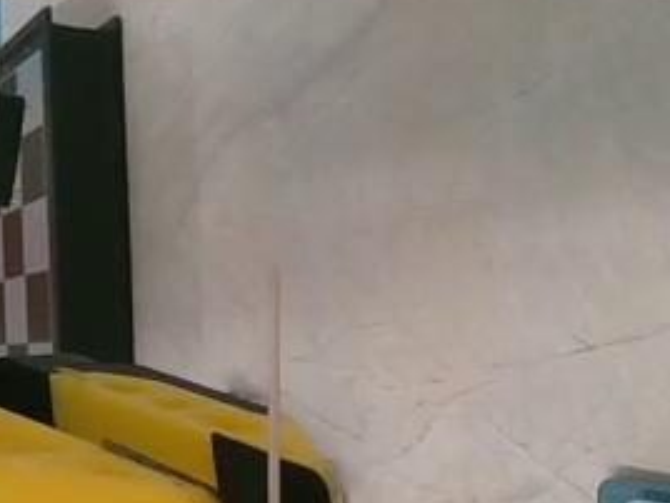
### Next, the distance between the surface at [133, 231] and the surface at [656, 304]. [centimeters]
approximately 33.3 centimeters

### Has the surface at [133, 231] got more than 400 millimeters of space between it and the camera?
yes

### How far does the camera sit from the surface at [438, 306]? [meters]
approximately 0.339 meters

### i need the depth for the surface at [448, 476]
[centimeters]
approximately 33.1 centimeters

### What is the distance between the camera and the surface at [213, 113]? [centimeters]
approximately 46.8 centimeters

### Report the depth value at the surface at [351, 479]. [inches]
approximately 14.8 inches

